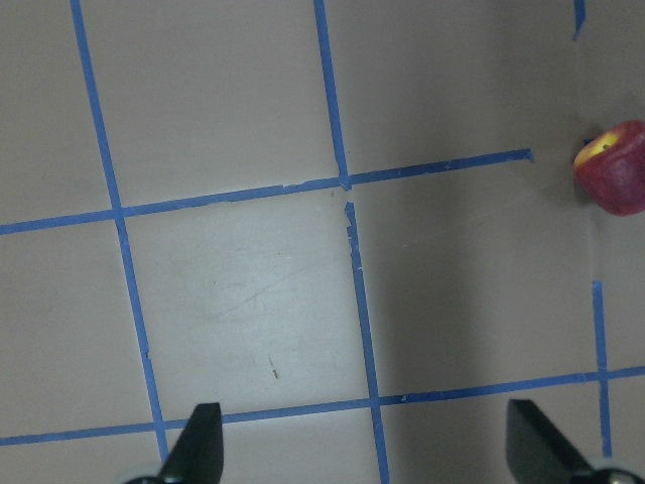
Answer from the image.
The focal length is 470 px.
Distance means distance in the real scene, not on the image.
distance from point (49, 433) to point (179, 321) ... 0.21 m.
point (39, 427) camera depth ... 0.53 m.
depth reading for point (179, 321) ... 0.50 m.
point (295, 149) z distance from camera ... 0.47 m.
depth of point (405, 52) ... 0.45 m.
